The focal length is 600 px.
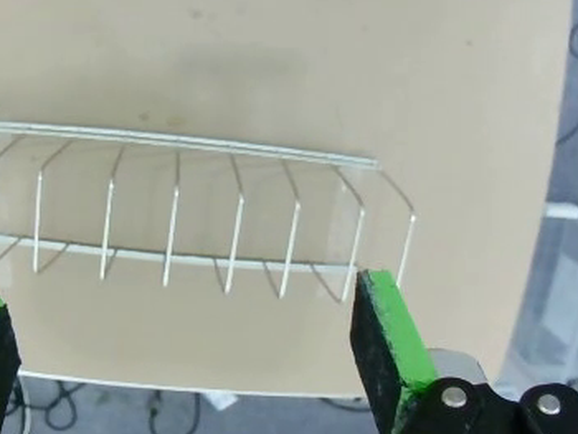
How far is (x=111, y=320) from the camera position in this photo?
1.507 feet

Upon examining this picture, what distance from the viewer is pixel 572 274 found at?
1534mm

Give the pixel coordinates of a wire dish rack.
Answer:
(172, 212)

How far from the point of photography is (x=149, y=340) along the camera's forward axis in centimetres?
47.0

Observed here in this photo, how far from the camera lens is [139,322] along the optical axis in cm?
46.3

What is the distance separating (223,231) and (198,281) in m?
0.044

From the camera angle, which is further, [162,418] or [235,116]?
[162,418]

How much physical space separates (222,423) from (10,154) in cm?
130.9

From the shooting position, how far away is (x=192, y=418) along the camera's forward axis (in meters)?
1.549

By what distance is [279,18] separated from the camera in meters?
0.413

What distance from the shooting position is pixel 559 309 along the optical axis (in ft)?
5.206

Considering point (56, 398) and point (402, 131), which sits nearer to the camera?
point (402, 131)

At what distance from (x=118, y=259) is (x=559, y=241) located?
55.46 inches

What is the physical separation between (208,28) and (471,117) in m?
0.215

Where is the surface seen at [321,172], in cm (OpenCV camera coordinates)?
(2.4, -3.3, 45.1)

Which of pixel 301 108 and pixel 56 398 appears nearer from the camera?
pixel 301 108

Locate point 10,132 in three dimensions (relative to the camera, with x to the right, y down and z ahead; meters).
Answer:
(-0.201, -0.060, 0.402)

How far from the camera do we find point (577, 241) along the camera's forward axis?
1541 mm
